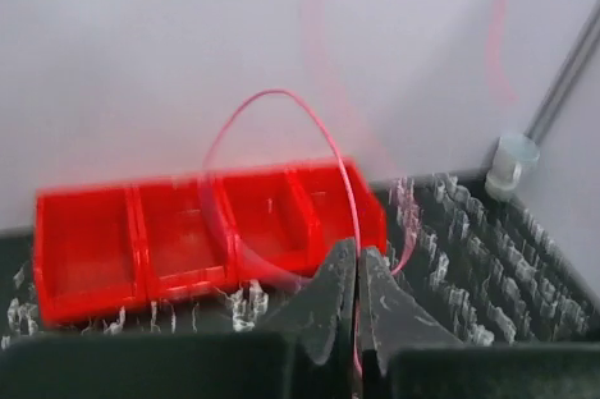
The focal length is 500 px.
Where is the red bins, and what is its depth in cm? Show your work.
Location: (200, 234)
Edges: (34, 260), (351, 218)
Span in the image = sqrt((351 - 34)^2 + (260 - 218)^2) = 320 px
Real span: about 47.3 cm
Depth = focal length * real span / span in the image = 500 * 47.3 / 320 = 73.9 cm
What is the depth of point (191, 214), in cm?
79.9
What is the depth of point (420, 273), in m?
0.853
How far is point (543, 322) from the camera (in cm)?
83.8
